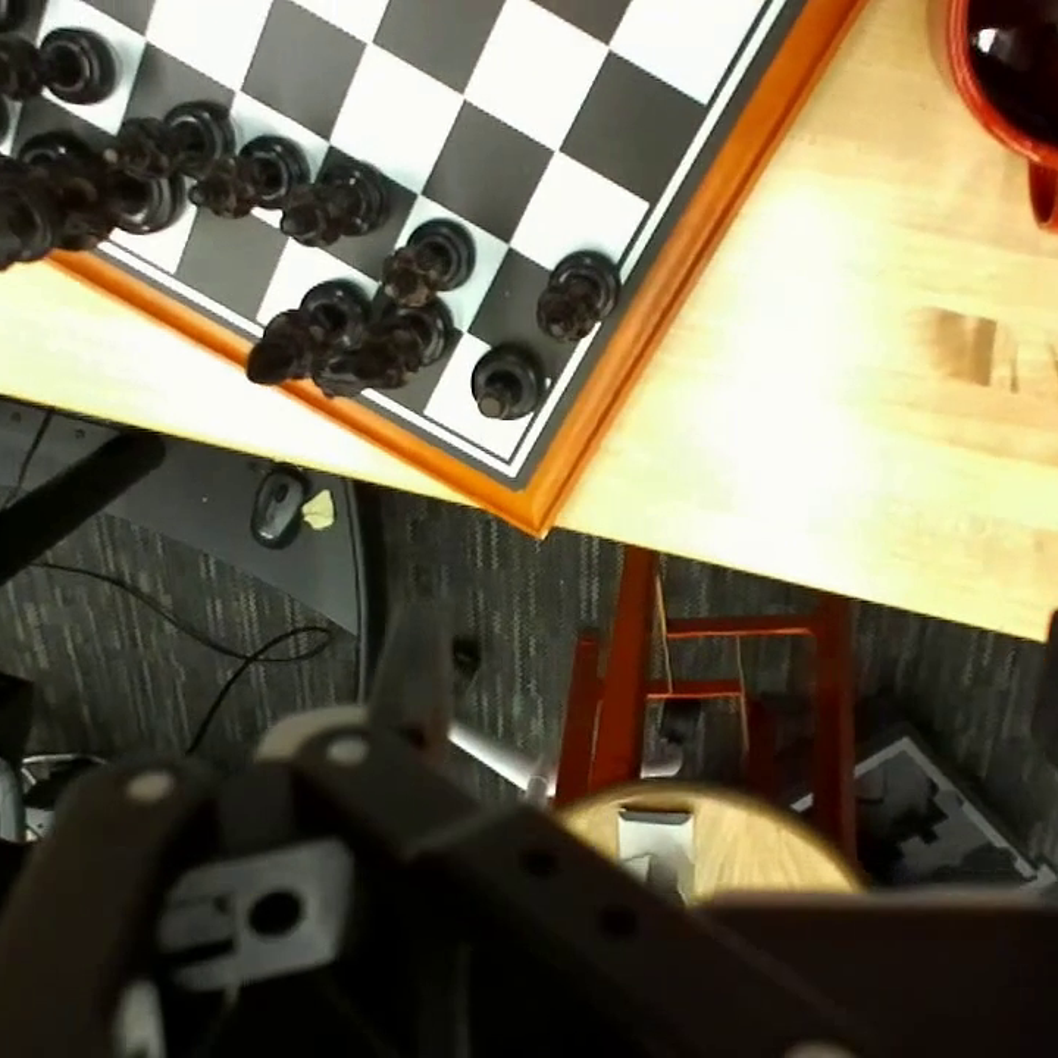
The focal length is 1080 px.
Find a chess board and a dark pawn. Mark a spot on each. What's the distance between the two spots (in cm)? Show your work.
Chess board: at (566, 122), depth: about 39.1 cm
Dark pawn: at (579, 299), depth: about 40.1 cm
Difference in the image plane: about 6.2 cm
Depth difference = 40.1 - 39.1 = 1.0 cm
Distance = sqrt(difference in the image plane^2 + depth difference^2) = sqrt(6.2^2 + 1.0^2) = 6.3 cm
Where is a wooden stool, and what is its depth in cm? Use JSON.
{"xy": [604, 717], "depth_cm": 109.1}
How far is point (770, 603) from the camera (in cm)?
163.4
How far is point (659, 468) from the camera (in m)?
0.464
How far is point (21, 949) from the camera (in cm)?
8.6
